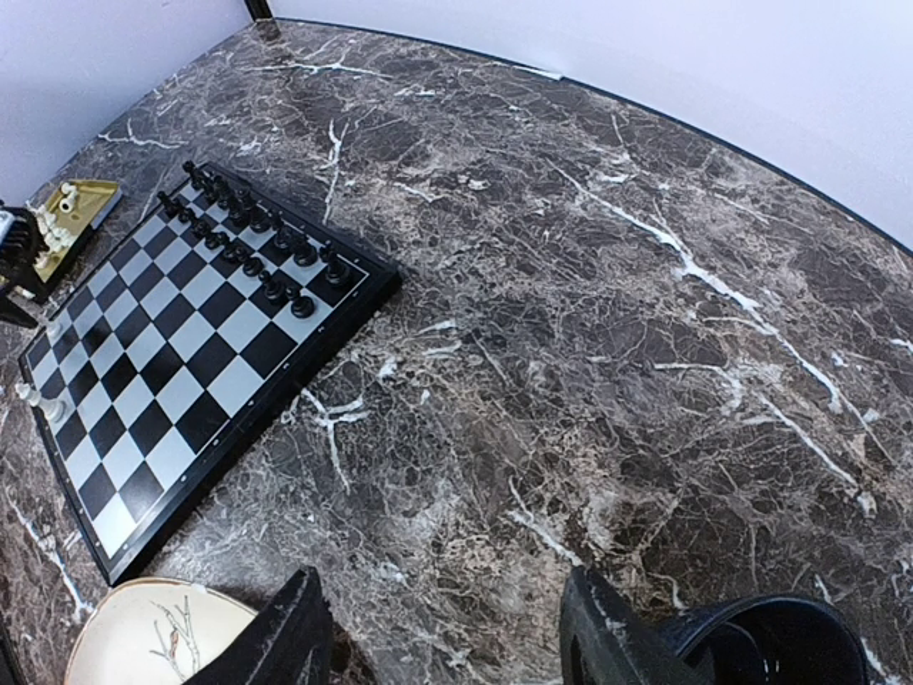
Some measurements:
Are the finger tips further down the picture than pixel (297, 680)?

No.

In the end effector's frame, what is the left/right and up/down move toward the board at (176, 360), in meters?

You'd move 0.189 m left and 0.056 m down.

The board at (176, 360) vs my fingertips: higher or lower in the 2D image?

The board at (176, 360) is higher in the 2D image.

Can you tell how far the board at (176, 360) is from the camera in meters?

Estimated at 0.309 m.

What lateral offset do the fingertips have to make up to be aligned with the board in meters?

Something like 0.189 m left.

